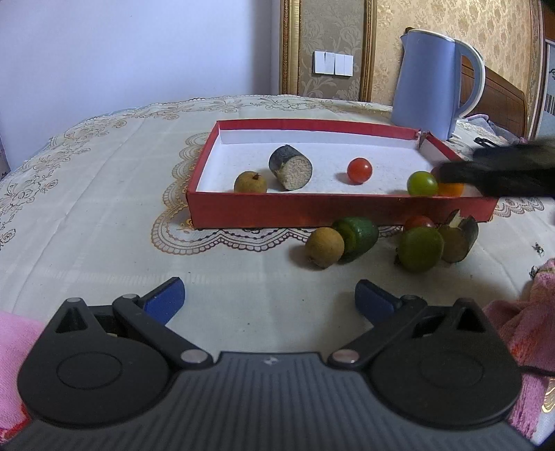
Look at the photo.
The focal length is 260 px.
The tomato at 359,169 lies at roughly 0.248 m from the camera.
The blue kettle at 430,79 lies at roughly 0.377 m from the camera.
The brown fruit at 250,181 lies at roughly 0.205 m from the camera.
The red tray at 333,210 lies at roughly 0.185 m from the camera.
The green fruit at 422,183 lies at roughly 0.216 m from the camera.
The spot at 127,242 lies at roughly 0.181 m from the camera.
